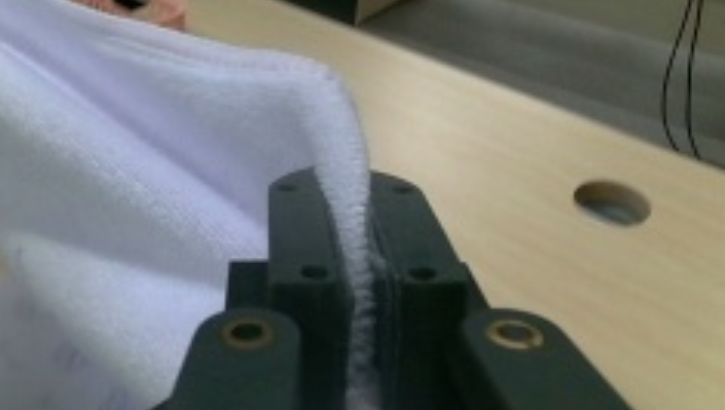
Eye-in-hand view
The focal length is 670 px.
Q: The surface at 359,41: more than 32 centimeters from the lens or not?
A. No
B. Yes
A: B.
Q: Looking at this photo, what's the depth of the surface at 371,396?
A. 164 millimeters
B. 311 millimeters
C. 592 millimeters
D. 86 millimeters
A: D.
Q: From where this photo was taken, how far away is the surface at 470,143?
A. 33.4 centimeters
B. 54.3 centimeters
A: B.
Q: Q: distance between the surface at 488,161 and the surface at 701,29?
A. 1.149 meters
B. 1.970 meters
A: A.
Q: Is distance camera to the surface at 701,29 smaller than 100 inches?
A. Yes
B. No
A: A.
